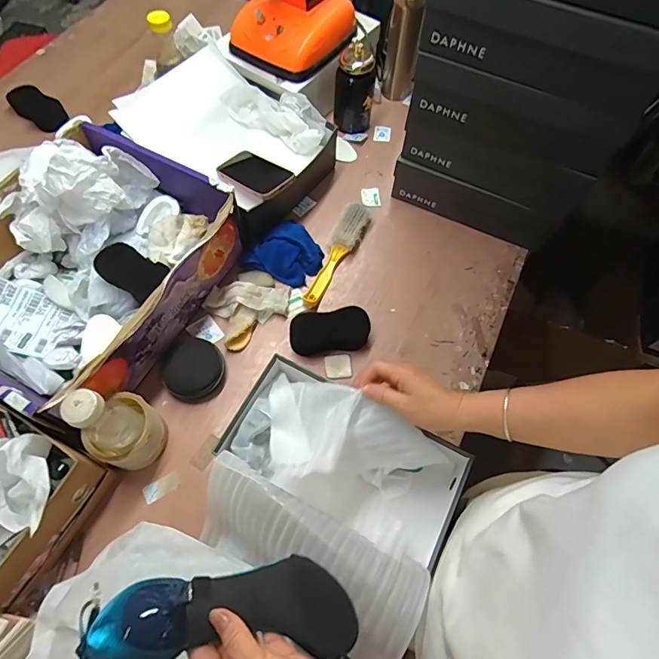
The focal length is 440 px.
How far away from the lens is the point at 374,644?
464 mm

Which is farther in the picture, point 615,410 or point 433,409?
point 433,409

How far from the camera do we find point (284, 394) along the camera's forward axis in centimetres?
55.5

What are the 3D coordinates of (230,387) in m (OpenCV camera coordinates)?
(-0.153, 0.090, 0.675)

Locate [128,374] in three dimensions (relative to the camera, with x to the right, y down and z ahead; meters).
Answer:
(-0.287, 0.064, 0.624)

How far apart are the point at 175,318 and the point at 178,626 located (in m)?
0.424

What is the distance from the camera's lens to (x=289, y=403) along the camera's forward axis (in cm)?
55.0

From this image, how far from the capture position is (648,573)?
0.748ft

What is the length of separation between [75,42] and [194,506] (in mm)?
1102

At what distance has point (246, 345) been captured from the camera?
707mm

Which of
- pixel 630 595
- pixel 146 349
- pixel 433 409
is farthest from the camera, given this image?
pixel 146 349

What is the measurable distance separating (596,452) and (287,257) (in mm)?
527

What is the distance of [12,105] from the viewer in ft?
2.927

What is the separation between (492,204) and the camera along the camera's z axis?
0.759 meters

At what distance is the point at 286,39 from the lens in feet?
2.597

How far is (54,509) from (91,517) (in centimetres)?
6.6

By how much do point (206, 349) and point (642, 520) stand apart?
0.564 meters

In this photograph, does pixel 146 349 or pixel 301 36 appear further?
pixel 301 36

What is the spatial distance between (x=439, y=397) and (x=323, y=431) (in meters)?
0.143

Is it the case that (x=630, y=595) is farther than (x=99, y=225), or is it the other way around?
(x=99, y=225)

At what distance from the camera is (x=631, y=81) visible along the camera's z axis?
520 millimetres

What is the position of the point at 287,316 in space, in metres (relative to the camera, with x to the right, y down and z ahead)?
(-0.070, -0.022, 0.730)

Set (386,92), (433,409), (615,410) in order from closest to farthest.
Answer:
(615,410)
(433,409)
(386,92)
